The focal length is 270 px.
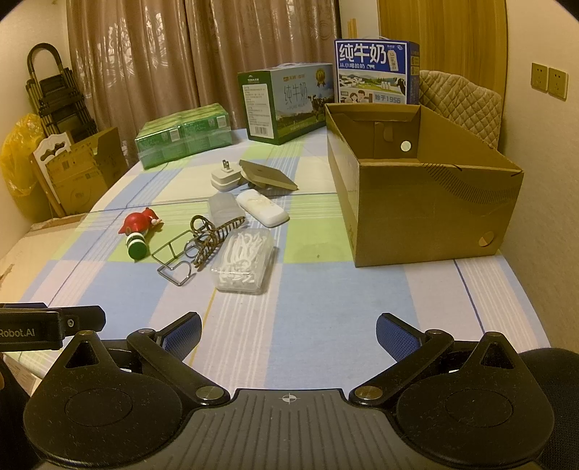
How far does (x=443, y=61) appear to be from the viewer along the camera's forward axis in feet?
1.96

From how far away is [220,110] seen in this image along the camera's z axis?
27.23 inches

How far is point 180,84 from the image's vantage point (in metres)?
1.40

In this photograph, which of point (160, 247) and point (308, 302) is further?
point (160, 247)

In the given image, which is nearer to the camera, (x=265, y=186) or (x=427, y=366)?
(x=427, y=366)

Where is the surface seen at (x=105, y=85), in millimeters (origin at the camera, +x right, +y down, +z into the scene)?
(-1304, -1177, 1333)

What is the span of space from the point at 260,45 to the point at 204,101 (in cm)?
48.3

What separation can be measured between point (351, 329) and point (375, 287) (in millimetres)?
61

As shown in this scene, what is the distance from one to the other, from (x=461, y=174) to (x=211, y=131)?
628 mm

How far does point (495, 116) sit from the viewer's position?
625mm

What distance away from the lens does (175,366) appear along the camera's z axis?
67 millimetres

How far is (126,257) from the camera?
1.228ft

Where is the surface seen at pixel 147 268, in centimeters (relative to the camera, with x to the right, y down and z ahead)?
(-20.2, 2.5, 35.2)

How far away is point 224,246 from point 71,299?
264 millimetres

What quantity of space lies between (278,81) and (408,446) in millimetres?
695

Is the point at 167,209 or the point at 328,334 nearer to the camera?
the point at 328,334

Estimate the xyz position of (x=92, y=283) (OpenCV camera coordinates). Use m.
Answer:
(-0.302, 0.050, 0.336)

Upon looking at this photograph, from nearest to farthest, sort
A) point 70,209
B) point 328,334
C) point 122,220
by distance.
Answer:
point 328,334
point 122,220
point 70,209

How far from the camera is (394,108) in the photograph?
0.47 m

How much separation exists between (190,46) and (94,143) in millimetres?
822

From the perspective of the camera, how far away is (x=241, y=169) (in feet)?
1.66

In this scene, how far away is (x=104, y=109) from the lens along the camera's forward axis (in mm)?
1455

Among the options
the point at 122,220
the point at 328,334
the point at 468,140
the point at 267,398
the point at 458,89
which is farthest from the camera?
the point at 458,89
